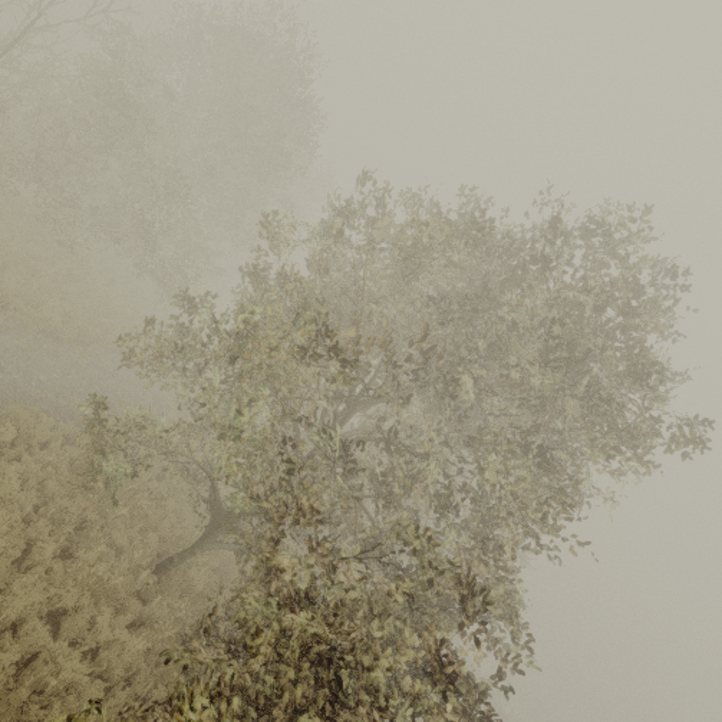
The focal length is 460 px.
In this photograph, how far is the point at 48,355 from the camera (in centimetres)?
1338

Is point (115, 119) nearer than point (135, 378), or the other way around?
point (115, 119)

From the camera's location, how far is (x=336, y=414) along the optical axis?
10.1 metres

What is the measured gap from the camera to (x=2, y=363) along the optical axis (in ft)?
36.7

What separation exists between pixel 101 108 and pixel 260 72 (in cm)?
746

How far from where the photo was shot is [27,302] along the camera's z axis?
13.8m

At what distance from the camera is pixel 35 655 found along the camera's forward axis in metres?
7.58

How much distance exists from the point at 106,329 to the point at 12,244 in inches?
165

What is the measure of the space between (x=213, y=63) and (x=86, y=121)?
19.9 feet

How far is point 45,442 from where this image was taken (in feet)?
35.7

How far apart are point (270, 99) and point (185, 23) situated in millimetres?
4951

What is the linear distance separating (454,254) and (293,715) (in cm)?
693

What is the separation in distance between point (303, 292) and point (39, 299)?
414 inches

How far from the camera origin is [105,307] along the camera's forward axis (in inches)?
738

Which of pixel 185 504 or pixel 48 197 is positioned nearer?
pixel 185 504

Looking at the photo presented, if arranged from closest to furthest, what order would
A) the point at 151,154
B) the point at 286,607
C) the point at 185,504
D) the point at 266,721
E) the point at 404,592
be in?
1. the point at 286,607
2. the point at 404,592
3. the point at 266,721
4. the point at 185,504
5. the point at 151,154

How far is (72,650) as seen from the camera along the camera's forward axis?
7954mm

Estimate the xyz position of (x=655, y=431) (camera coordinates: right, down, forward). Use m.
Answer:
(4.80, 1.10, 8.02)

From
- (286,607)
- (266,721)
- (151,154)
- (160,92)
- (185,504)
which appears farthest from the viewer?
(160,92)

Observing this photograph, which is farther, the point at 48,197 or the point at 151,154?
the point at 151,154

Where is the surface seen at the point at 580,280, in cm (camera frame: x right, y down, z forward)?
(393, -150, 847)

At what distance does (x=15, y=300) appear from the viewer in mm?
13131

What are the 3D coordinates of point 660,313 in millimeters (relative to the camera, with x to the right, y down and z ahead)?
(4710, -802, 7554)
